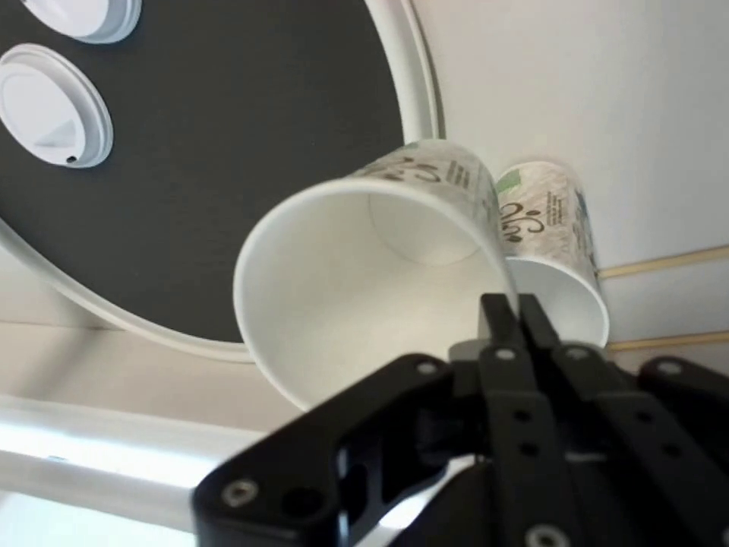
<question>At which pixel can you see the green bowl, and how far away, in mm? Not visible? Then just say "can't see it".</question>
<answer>can't see it</answer>
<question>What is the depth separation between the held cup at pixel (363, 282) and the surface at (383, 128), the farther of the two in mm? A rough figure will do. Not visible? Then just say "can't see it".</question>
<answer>114mm.</answer>
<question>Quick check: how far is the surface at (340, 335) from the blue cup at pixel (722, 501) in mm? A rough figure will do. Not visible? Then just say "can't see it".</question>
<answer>can't see it</answer>
